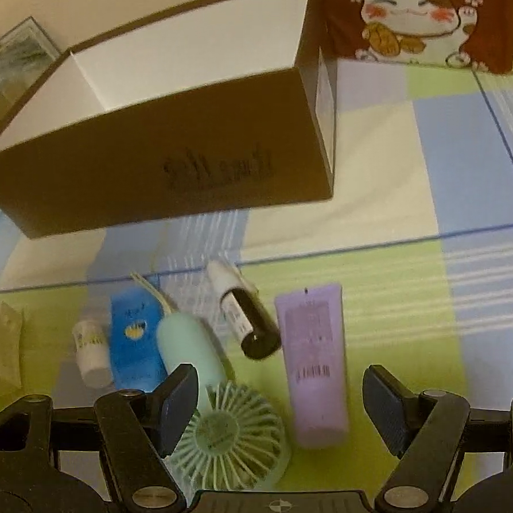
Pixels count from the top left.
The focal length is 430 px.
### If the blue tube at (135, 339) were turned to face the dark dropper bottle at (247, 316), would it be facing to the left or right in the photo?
Right.

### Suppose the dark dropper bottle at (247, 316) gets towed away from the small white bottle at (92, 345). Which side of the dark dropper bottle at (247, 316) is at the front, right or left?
Right.

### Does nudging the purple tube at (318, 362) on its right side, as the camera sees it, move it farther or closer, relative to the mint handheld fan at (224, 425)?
Closer.

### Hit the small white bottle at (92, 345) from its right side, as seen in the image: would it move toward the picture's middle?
No.

